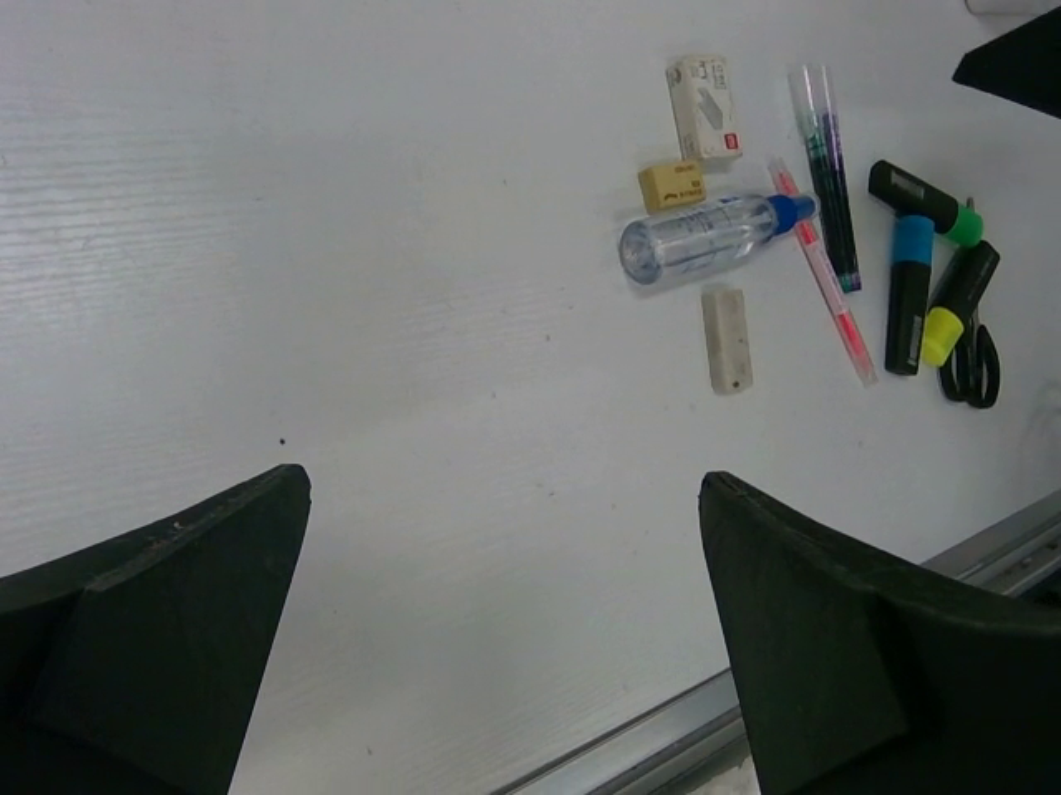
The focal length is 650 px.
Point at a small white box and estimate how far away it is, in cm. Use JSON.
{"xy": [698, 81], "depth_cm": 33.8}
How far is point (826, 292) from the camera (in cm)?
39.7
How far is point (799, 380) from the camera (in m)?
0.385
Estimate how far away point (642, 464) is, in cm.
33.0
